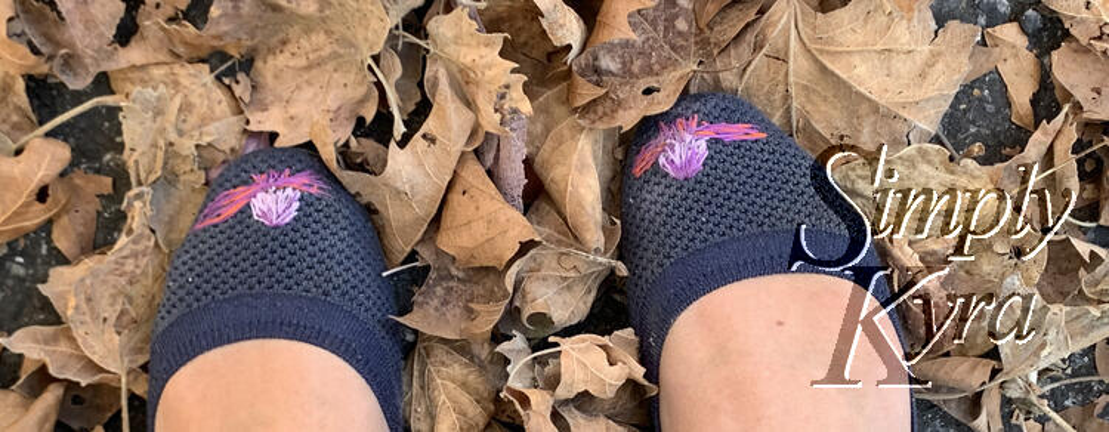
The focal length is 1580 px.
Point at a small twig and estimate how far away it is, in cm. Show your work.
Location: (71, 116)
Edge pixels: (15, 142), (119, 95)
Size in pixels = sqrt((119 - 15)**2 + (142 - 95)**2) = 114 px
Actual size ~ 4.2 cm
Depth = focal length * actual size / size in pixels = 1580 * 4.2 / 114 = 58.2 cm
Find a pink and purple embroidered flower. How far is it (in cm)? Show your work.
Location: (263, 198)
Edge pixels: (192, 227), (323, 182)
Size in pixels = sqrt((323 - 192)**2 + (227 - 182)**2) = 139 px
Actual size ~ 4.8 cm
Depth = focal length * actual size / size in pixels = 1580 * 4.8 / 139 = 54.6 cm
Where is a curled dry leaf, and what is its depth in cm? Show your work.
Location: (416, 169)
Edge pixels: (382, 247), (454, 89)
Size in pixels = sqrt((454 - 382)**2 + (247 - 89)**2) = 174 px
Actual size ~ 6.1 cm
Depth = focal length * actual size / size in pixels = 1580 * 6.1 / 174 = 55.4 cm
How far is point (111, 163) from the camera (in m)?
0.586
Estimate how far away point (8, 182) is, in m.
0.559
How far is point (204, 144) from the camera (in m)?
0.570
